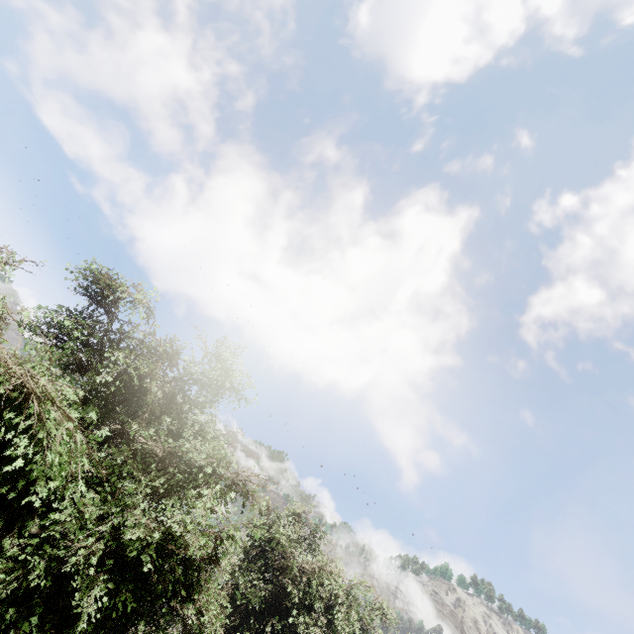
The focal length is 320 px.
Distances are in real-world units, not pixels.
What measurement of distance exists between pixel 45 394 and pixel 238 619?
9738 millimetres

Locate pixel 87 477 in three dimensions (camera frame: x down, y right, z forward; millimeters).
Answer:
(2368, -3374, 4664)

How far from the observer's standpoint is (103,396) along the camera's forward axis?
4926 mm

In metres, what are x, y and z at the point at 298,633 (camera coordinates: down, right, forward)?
(8.11, -0.47, 8.12)

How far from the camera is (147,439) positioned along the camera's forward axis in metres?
4.90

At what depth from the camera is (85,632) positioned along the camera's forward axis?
4.06 metres

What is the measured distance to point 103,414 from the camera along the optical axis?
5016 mm

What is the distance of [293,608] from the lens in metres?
8.48

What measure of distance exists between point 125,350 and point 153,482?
2.11 meters

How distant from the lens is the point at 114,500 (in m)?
4.01

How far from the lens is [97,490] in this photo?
16.0 ft

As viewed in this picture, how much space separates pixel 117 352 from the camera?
490cm

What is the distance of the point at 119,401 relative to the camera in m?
5.31

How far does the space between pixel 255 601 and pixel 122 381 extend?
7.38 metres

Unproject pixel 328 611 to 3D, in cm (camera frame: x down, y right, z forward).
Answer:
(843, 33, 906)
